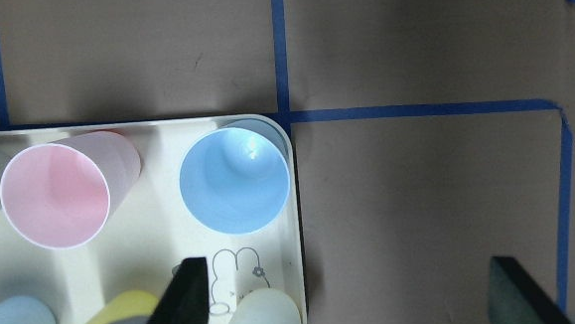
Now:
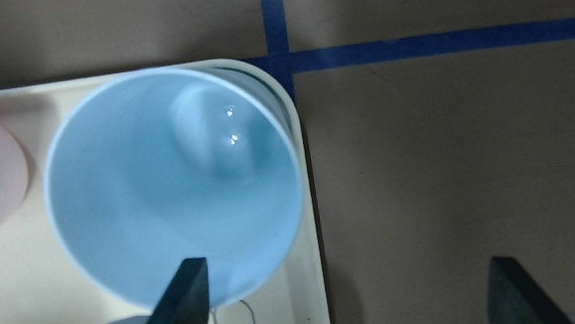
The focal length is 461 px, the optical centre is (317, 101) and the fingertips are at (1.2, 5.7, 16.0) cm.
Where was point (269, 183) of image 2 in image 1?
[272, 181]
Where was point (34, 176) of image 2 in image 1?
[142, 168]
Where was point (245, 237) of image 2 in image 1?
[259, 207]
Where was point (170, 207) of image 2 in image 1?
[221, 190]
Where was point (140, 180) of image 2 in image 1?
[208, 175]
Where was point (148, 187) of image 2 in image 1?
[211, 179]
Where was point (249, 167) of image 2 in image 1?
[262, 172]
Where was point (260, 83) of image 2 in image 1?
[273, 129]
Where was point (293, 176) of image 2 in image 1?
[286, 180]
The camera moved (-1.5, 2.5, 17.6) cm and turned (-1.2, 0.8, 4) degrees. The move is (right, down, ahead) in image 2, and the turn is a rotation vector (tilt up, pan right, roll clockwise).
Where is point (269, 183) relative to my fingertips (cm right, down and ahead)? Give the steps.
Match in image 1: (272, 181)
Lens distortion: small
Without the rotation = (272, 181) rotated by (1.2, -0.8, -4) degrees = (271, 174)
Parallax in y = 174 − 183 = -9 px, too small to triangulate
Depth ≈ 21.1 cm
Right of the camera = (x − centre x) × depth / focal length = (269 − 317) × 21.1 / 461 = -2.2 cm
Down from the camera = (y − centre y) × depth / focal length = (183 − 101) × 21.1 / 461 = 3.8 cm
From the fingertips = (right, down, depth) − fingertips = (-2.2, 3.8, 21.1) − (1.2, 5.7, 16.0) = (-3.4, -1.9, 5.1) cm
Would the fingertips close on that exact spot? no
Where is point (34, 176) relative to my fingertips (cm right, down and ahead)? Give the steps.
Match in image 1: (142, 168)
Lens distortion: small
Without the rotation = (142, 168) rotated by (1.2, -0.8, -4) degrees = (140, 171)
Parallax in x = 140 − 34 = 106 px
Pixels from centre = 140 − 317 = -177 px
Depth = (focal length × move right − pixels from centre × move ahead) / parallax = (461 × (-1.5) − (-177) × 17.6) / 106 = (-691.5 − (-3115.2)) / 106 = 2423.7 / 106 = 22.9 cm
Right of the camera = (x − centre x) × depth / focal length = (34 − 317) × 22.9 / 461 = -14.1 cm
Down from the camera = (y − centre y) × depth / focal length = (176 − 101) × 22.9 / 461 = 3.7 cm
From the fingertips = (right, down, depth) − fingertips = (-14.1, 3.7, 22.9) − (1.2, 5.7, 16.0) = (-15.3, -2.0, 6.9) cm
Would the fingertips close on that exact spot? no
